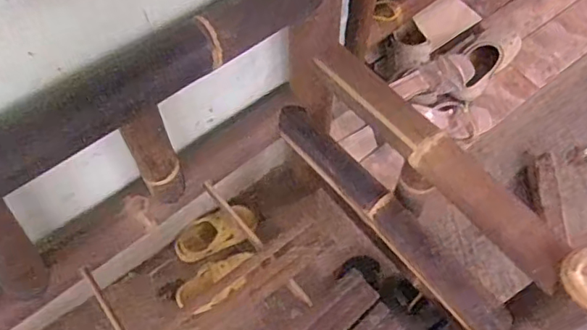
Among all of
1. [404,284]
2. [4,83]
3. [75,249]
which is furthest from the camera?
[404,284]

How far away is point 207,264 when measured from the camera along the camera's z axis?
1.13 m

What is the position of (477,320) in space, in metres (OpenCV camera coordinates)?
(0.262, 0.222, 0.765)

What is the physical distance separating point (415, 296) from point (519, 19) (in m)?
0.79

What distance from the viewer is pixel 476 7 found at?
4.854 ft

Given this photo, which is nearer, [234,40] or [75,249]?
[234,40]

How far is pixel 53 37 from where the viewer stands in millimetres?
606

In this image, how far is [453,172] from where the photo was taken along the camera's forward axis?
2.455 feet

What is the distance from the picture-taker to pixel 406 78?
1.27 metres

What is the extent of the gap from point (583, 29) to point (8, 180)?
4.589ft

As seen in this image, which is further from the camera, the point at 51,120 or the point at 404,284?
the point at 404,284

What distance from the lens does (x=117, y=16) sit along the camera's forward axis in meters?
0.64

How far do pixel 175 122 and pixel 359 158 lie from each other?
1.571 ft

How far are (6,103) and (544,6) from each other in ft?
4.40

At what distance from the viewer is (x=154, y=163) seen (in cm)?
76.1

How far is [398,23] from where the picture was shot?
4.211ft

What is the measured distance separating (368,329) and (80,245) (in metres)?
0.44

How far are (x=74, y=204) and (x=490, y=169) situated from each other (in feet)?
3.03

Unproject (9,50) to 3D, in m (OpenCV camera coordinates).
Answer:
(-0.302, -0.122, 0.574)

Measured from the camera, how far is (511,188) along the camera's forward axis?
50.15 inches

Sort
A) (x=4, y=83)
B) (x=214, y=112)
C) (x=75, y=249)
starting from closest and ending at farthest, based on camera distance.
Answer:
(x=4, y=83) → (x=75, y=249) → (x=214, y=112)

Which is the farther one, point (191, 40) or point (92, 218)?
point (92, 218)

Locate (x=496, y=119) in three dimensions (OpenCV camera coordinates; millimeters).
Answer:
(482, -108, 1282)
